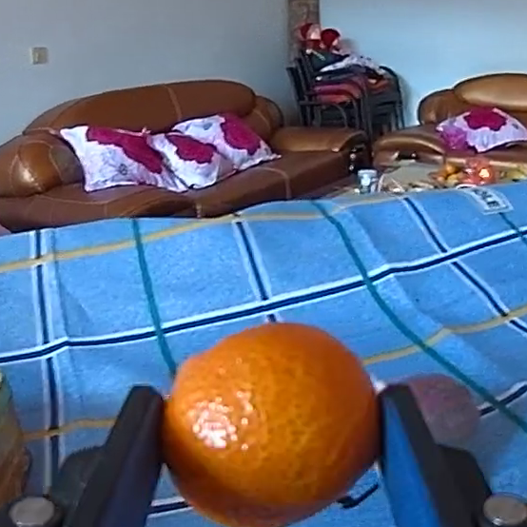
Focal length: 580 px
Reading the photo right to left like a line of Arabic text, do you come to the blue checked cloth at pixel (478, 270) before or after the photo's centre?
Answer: before
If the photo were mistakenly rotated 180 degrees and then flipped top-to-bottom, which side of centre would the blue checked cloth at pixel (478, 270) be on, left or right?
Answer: left
